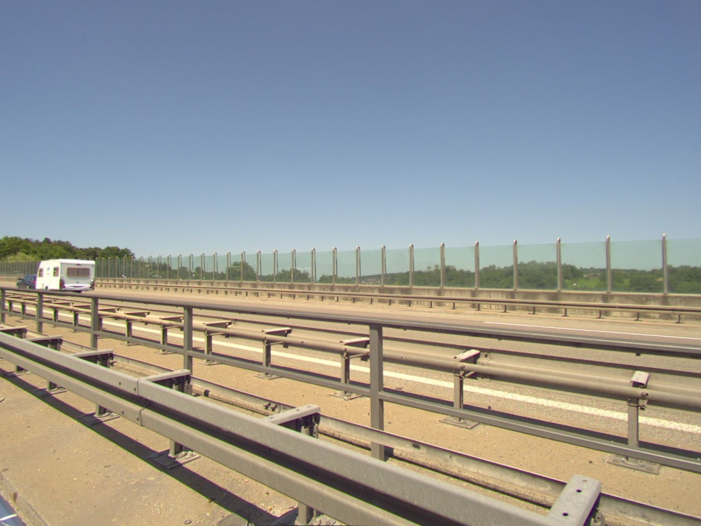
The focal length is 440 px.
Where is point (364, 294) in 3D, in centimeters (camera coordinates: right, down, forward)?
(82, 185, 2668)

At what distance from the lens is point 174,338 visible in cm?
985

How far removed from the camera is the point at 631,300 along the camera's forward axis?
19.8m

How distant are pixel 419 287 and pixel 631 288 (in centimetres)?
1022

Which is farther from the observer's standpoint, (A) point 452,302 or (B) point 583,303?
(A) point 452,302

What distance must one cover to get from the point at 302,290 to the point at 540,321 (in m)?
16.8

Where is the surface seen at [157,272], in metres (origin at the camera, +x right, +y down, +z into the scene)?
(-20.20, 1.01, 44.35)

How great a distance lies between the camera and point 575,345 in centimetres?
1095

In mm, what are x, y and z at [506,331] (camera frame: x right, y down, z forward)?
(4836, 2073, 14037)

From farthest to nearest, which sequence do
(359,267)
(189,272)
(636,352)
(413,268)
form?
1. (189,272)
2. (359,267)
3. (413,268)
4. (636,352)

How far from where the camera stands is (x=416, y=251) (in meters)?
26.6

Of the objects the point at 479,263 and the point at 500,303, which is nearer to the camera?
the point at 500,303

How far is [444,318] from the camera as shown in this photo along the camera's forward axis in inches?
779

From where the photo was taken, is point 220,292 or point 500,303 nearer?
point 500,303

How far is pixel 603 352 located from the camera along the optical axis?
9938mm

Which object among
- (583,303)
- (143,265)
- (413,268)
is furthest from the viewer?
(143,265)

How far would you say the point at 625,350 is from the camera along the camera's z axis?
10.3 metres

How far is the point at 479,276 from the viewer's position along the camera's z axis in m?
23.8

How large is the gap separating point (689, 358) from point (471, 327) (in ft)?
21.0

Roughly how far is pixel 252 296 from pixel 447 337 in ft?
82.9

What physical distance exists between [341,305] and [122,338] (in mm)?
18606

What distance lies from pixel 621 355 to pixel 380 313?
1277 cm

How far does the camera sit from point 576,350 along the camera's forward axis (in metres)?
10.0
